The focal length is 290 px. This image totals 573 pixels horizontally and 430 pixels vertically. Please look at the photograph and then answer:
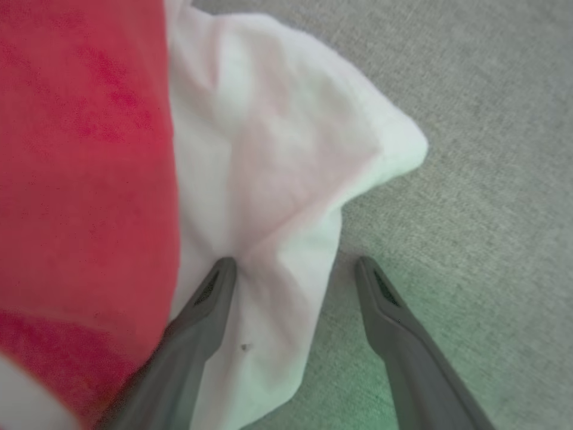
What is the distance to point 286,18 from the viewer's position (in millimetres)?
103

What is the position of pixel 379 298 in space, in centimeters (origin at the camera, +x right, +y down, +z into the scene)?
(2.6, 2.4, 8.4)

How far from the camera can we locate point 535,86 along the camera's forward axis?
11.2 centimetres

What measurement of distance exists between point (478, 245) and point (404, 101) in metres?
0.057

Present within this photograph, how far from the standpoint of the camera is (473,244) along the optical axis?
10.3cm

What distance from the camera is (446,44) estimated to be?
0.110 meters

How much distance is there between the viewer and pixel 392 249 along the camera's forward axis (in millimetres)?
100

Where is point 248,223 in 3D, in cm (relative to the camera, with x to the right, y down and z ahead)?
(-1.2, 0.3, 9.3)

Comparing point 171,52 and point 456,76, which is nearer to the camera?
point 171,52

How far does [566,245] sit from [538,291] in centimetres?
2.1

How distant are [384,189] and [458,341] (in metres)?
0.057

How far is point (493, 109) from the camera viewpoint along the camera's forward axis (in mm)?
109

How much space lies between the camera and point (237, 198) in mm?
93

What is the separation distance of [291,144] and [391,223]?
4.3cm

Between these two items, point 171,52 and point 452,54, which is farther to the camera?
point 452,54

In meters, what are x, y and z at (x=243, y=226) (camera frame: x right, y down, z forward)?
(-0.014, 0.004, 0.093)

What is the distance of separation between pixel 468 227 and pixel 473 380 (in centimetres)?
5.2

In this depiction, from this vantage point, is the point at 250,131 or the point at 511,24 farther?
the point at 511,24

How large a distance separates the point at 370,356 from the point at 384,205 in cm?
5.0

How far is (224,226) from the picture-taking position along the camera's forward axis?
9.5cm

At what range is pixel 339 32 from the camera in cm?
10.5
